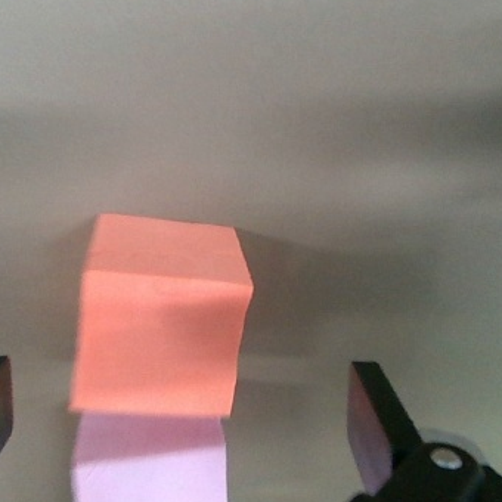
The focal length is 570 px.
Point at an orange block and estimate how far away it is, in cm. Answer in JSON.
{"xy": [164, 284], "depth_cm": 20.2}
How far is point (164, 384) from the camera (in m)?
0.21
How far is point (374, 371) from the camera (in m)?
0.14
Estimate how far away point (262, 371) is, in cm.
29.2
